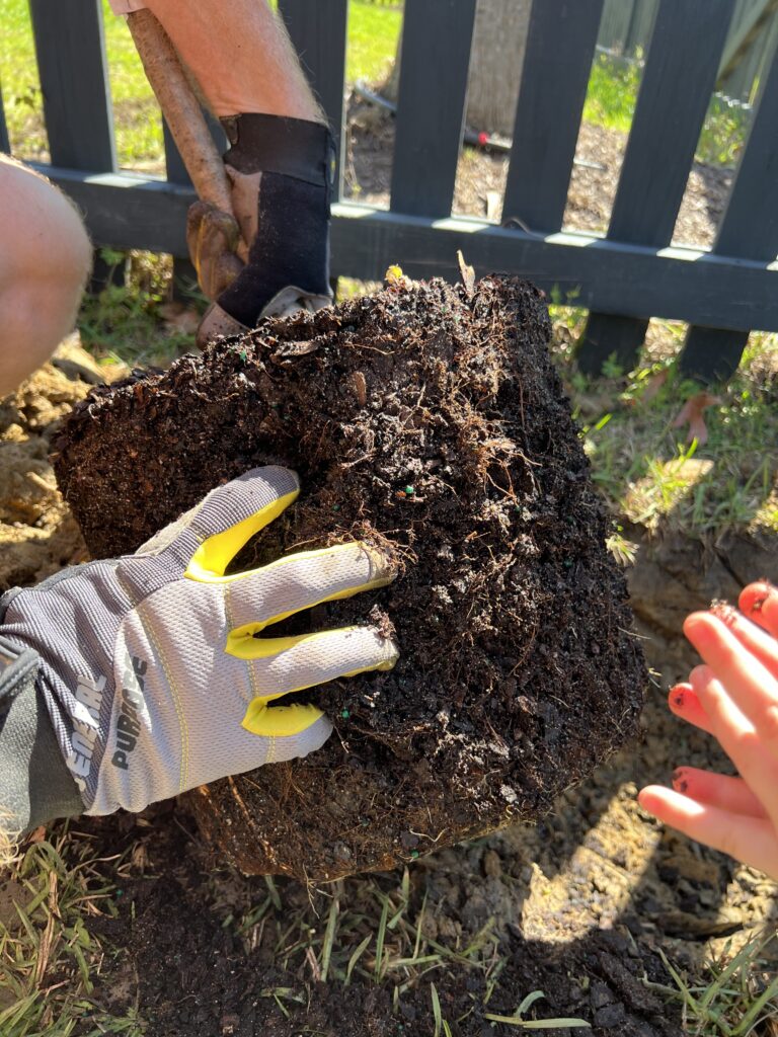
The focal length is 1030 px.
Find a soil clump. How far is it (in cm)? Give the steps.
Pixel: (463, 544)
Edges: (293, 319), (509, 821)
Size in the image = sqrt((509 - 293)^2 + (821 - 319)^2) = 546 px
Physical size: about 29.0 cm
Distance from the camera = focal length * physical size / size in the image = 1030 * 29.0 / 546 = 54.7 cm
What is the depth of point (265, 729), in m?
0.515
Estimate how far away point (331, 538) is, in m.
0.534
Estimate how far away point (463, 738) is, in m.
0.534
